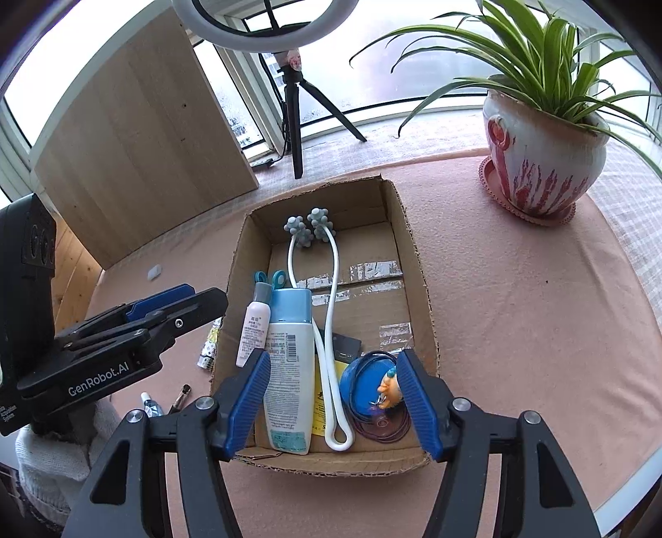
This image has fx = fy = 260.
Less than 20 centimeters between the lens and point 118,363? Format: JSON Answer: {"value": true}
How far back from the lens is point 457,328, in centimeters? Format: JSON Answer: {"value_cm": 21}
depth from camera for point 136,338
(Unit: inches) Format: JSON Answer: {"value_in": 3}
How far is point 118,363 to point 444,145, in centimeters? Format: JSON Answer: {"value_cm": 48}
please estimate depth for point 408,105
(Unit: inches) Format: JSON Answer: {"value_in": 17}
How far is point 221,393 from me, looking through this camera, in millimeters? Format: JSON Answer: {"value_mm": 79}
